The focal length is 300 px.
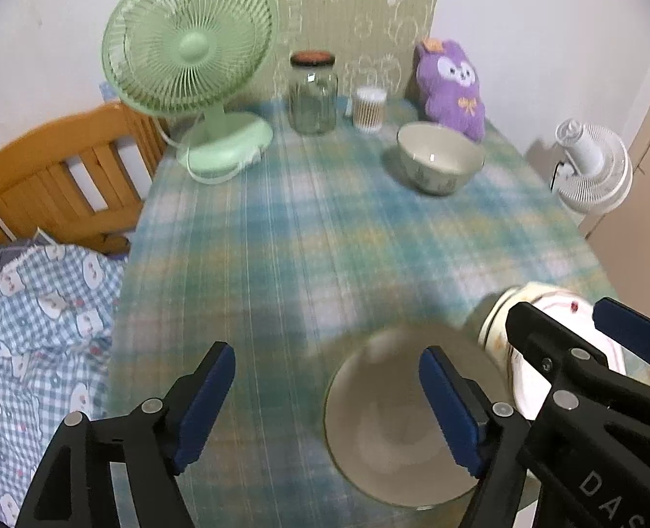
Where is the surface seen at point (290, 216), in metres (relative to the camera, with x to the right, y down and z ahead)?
(-0.043, -0.061, 0.373)

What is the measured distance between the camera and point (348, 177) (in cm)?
42.1

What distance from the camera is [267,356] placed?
0.883ft

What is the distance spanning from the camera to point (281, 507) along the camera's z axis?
0.19 m

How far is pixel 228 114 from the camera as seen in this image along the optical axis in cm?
49.9

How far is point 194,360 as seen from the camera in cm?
26.2

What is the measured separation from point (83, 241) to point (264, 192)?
2.301 ft

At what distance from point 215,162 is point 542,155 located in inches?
38.60

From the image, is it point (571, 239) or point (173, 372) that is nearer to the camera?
point (173, 372)

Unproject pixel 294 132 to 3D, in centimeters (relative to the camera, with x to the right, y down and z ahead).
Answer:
(-5.5, -23.7, 49.8)

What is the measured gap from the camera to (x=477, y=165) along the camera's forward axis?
1.169 ft

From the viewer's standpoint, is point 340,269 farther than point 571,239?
No

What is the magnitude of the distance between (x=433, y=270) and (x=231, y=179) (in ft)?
1.02

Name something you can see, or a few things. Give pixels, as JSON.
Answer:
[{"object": "plain beige bowl", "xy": [390, 419]}]

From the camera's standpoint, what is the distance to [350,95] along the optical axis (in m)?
0.57

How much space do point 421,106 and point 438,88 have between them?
113 mm

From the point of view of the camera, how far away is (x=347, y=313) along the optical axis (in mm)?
297

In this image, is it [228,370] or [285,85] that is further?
[285,85]
